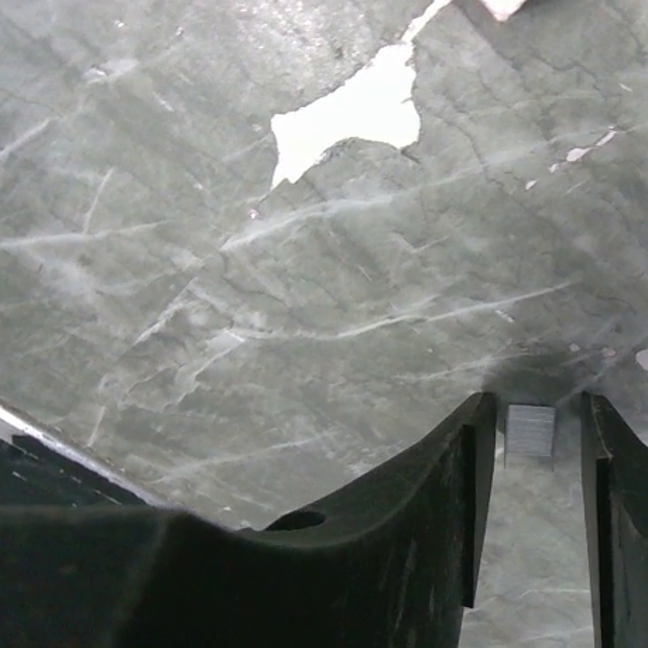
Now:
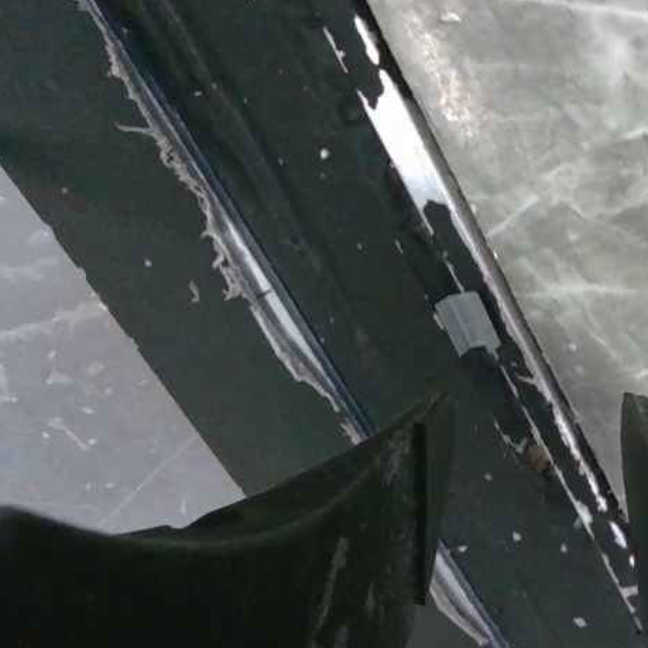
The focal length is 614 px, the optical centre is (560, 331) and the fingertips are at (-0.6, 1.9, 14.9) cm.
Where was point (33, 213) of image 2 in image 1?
out of view
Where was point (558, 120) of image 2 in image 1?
[70, 343]
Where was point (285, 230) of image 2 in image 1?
out of view
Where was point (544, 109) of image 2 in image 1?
[51, 337]
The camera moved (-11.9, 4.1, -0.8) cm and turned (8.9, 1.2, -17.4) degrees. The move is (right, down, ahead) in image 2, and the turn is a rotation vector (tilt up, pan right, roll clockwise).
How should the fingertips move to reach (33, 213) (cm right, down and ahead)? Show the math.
Same point in image 1: out of view, so can't triangulate
Depth ≈ 17.7 cm
Right of the camera ≈ -15.4 cm
Down from the camera ≈ -3.4 cm
Offset = (right, down, depth) - fingertips = (-15.4, -3.4, 17.7) - (-0.6, 1.9, 14.9) = (-14.8, -5.3, 2.8) cm
Would the fingertips close on that exact spot? no
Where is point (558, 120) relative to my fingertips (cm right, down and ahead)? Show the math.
Same point in image 1: (70, 343)
Lens distortion: small
With the camera's turn undone = (70, 343) rotated by (-8.9, -1.2, 17.4) degrees = (55, 287)
Disparity in x = 55 - 558 = -503 px
Pixels from centre = 55 - 560 = -505 px
Depth = (focal length * move right - pixels from centre * move ahead) / disparity = (614 * (-11.9) - (-505) * (-0.8)) / (-503) = (-7306.6 - 404) / (-503) = -7710.6 / (-503) = 15.3 cm
Right of the camera = (x - centre x) * depth / focal length = (558 - 560) * 15.3 / 614 = 0.0 cm
Down from the camera = (y - centre y) * depth / focal length = (120 - 331) * 15.3 / 614 = -5.3 cm
Offset = (right, down, depth) - fingertips = (0.0, -5.3, 15.3) - (-0.6, 1.9, 14.9) = (0.6, -7.2, 0.4) cm
Would the fingertips close on that exact spot? no
